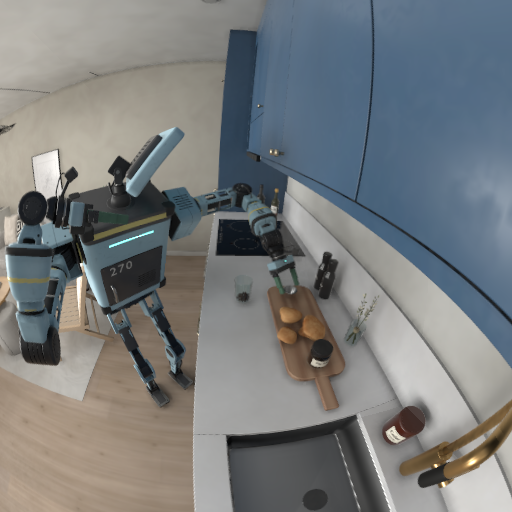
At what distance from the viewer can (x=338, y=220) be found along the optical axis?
99.4 cm

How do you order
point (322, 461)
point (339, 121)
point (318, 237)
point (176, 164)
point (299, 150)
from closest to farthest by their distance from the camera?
point (339, 121) < point (299, 150) < point (322, 461) < point (318, 237) < point (176, 164)

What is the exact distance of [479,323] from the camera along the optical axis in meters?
0.084

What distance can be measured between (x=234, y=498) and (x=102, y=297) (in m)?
0.831

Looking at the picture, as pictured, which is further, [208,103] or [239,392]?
[208,103]

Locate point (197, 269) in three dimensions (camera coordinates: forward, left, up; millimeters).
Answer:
(2684, 731, -169)

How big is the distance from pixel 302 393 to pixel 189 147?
8.485ft

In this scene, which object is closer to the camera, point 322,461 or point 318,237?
point 322,461

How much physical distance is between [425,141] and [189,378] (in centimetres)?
169.9

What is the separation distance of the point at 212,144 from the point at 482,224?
2651 millimetres

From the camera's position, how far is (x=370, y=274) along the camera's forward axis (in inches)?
29.05

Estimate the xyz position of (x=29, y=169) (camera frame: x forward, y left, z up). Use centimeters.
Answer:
(188.7, 347.3, 132.6)

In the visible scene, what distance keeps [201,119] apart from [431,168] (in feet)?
8.637

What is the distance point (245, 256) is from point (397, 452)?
3.673 ft

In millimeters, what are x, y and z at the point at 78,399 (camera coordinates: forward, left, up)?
(983, 1292, -1045)

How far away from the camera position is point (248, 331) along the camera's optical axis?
0.743m

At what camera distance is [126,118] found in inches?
77.47

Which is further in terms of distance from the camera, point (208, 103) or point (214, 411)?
point (208, 103)

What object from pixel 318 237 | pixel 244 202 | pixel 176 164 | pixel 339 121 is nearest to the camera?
pixel 339 121

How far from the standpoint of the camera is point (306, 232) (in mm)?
1383

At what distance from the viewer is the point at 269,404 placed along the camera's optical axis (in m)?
0.503

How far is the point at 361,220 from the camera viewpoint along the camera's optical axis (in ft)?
0.769

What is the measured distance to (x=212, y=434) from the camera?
1.350 feet
